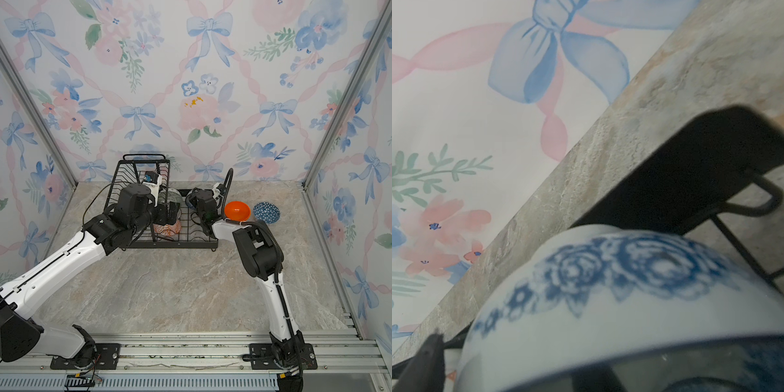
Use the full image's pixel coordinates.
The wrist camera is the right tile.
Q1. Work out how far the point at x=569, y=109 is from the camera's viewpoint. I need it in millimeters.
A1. It's about 269 millimeters away.

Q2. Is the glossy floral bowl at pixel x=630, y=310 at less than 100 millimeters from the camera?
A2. Yes.

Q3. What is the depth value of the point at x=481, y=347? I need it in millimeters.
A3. It's about 80 millimeters away.

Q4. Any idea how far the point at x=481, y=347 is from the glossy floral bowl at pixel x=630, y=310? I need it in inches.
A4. The distance is about 1.6 inches.

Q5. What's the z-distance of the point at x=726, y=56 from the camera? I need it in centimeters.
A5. Looks like 19.8 centimeters.

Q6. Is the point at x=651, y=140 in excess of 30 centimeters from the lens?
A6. No.

